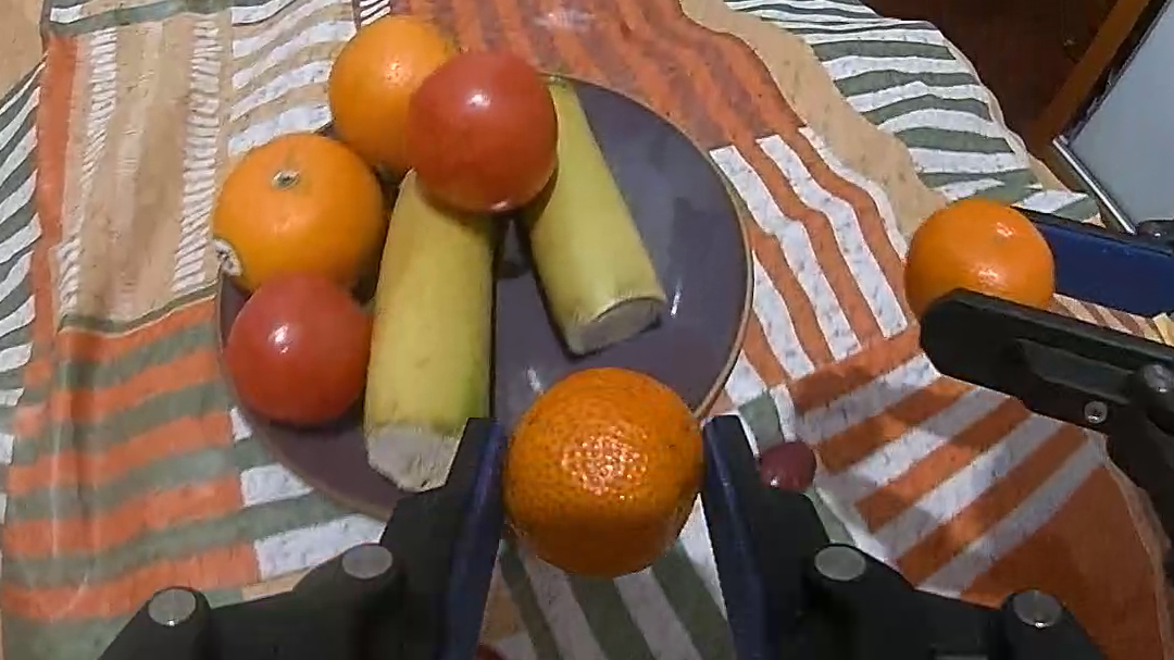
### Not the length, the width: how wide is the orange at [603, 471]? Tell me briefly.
In reality, the orange at [603, 471] is 3.3 centimeters wide.

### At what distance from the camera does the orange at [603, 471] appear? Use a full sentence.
The distance between the lens and the orange at [603, 471] is 10.2 centimeters.

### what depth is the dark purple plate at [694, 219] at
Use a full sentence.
The distance between the lens and the dark purple plate at [694, 219] is 24.7 centimeters.

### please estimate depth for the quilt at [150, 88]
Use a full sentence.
The range from the camera to the quilt at [150, 88] is 27.4 centimeters.

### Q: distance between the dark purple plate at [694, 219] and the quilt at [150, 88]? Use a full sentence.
The quilt at [150, 88] lies at a distance from the dark purple plate at [694, 219] of about 27.7 centimeters.

